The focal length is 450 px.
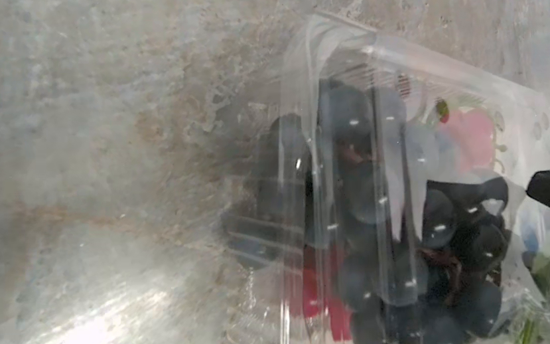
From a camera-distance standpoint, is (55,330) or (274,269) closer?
(55,330)

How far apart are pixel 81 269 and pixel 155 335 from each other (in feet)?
0.113

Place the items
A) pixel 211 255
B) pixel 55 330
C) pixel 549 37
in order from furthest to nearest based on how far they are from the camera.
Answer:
1. pixel 549 37
2. pixel 211 255
3. pixel 55 330

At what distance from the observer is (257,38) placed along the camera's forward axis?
187 millimetres

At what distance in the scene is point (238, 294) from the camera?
0.185 m

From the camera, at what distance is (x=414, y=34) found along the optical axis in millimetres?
262

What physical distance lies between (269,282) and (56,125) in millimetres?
99

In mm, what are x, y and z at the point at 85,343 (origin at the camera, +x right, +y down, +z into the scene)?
(-56, 48, 151)

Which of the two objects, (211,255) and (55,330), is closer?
(55,330)

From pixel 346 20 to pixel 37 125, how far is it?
0.145m

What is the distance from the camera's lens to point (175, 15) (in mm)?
164

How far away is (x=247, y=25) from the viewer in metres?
0.183

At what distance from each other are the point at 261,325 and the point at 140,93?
100 millimetres

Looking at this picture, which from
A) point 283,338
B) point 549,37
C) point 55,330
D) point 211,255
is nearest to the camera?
point 55,330

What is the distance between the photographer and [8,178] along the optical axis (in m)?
0.136

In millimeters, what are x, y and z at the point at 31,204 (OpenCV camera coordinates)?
(-68, 8, 140)

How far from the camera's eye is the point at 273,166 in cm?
19.3

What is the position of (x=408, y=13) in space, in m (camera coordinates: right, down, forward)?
(0.082, -0.090, 0.256)

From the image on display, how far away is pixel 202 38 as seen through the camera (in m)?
0.171

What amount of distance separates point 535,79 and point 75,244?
412 mm

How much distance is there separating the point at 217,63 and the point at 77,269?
0.081 m

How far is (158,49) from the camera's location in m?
0.161
